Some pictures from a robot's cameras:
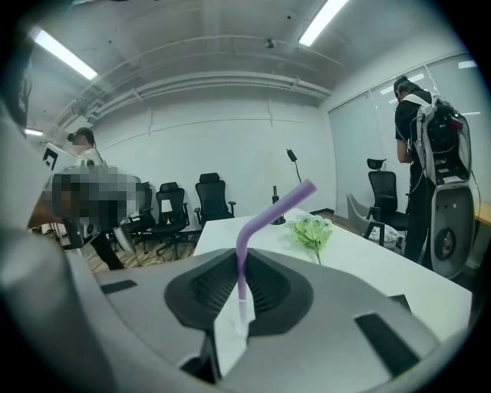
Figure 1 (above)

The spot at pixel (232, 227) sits 2 feet from the camera.
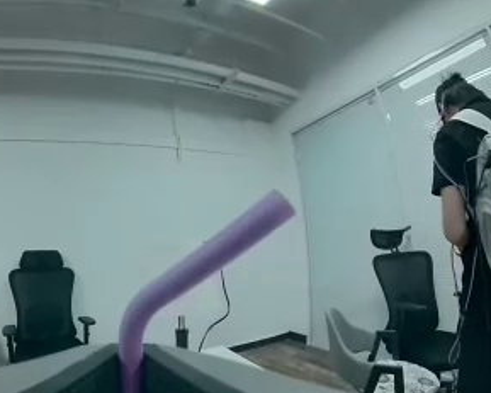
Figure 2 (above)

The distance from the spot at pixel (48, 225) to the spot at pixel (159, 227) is 3 feet.
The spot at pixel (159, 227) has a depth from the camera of 8 feet.
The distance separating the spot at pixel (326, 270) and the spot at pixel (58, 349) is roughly 9 feet.
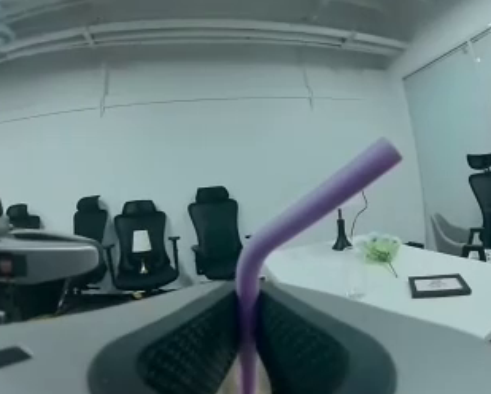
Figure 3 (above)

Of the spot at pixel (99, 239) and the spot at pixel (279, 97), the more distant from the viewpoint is the spot at pixel (279, 97).
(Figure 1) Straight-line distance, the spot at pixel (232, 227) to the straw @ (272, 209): 2 feet.
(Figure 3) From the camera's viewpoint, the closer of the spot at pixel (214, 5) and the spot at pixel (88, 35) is the spot at pixel (88, 35).
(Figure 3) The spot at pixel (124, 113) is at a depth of 8 feet.
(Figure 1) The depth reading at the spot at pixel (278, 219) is 2 feet.
